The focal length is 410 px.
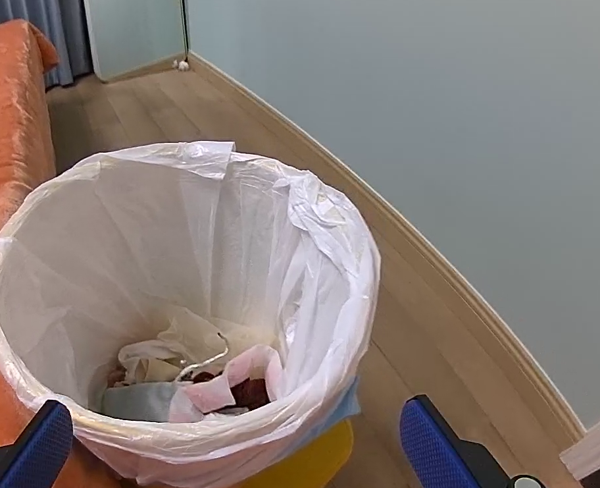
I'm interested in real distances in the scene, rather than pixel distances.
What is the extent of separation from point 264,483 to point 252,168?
0.300 metres

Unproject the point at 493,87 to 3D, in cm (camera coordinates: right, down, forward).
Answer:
(38.2, -30.7, 69.1)

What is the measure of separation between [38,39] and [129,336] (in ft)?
4.494

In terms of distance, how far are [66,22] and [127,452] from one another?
2.035m

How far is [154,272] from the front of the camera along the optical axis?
0.374 meters

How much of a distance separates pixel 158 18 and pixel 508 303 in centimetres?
195.9

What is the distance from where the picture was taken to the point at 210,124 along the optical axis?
1432 millimetres

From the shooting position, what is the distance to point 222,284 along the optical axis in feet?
1.303

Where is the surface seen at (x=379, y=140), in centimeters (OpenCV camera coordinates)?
(20.9, -26.6, 101.8)

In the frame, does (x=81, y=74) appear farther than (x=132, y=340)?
Yes

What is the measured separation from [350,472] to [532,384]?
44.6cm

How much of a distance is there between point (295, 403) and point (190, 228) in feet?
0.754

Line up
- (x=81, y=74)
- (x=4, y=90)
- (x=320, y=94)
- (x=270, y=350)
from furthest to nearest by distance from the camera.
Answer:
(x=81, y=74)
(x=320, y=94)
(x=4, y=90)
(x=270, y=350)

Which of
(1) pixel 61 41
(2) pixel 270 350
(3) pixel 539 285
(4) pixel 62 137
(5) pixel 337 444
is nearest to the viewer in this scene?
(2) pixel 270 350

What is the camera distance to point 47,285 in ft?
0.841

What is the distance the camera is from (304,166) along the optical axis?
49.95 inches

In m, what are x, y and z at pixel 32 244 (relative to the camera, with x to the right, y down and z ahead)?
(-0.184, -0.004, 0.240)

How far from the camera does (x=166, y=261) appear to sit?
0.374 meters

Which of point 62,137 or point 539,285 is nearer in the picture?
point 539,285

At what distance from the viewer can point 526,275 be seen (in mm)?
745

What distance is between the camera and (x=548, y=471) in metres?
0.638

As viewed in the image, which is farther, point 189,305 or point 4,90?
point 4,90

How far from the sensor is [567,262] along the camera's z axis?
654 mm
